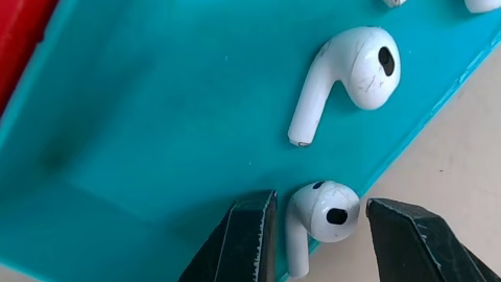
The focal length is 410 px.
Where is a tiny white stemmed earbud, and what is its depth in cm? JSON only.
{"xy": [323, 210], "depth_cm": 9.6}
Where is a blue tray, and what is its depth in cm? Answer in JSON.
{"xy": [150, 110], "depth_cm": 8.9}
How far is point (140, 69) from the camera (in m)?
0.08
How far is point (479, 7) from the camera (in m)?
0.08
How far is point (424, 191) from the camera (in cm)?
11.1
